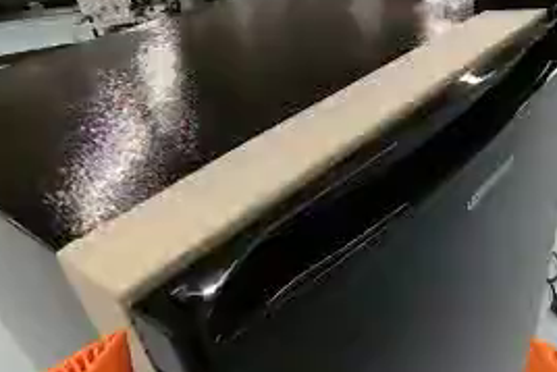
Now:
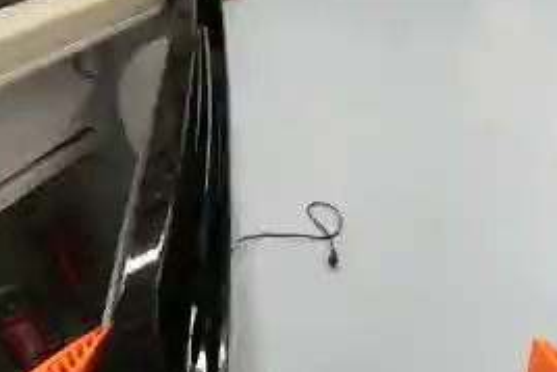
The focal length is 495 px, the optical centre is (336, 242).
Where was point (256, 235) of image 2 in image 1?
hidden
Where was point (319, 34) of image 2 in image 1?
hidden
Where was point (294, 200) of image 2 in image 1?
hidden
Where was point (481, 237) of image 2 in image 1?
out of view
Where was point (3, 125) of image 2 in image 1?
hidden
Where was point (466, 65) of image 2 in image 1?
out of view
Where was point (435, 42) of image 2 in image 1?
out of view
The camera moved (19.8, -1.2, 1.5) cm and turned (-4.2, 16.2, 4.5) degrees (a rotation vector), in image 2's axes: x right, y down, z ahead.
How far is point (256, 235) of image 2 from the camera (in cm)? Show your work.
Same point in image 1: hidden, so can't triangulate
Estimated depth ~ 139.1 cm
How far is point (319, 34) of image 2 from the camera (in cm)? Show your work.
Same point in image 1: hidden, so can't triangulate
Estimated depth ~ 261.5 cm
